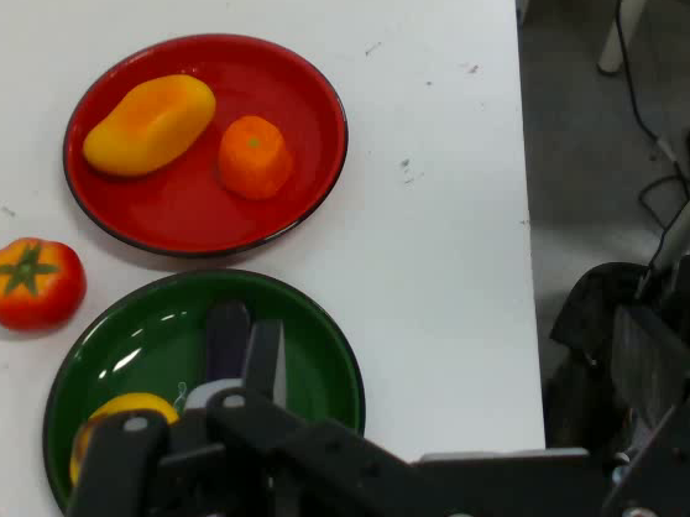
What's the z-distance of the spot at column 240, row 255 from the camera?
About 0.604 m.
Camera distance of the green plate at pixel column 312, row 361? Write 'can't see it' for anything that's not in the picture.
About 0.543 m.
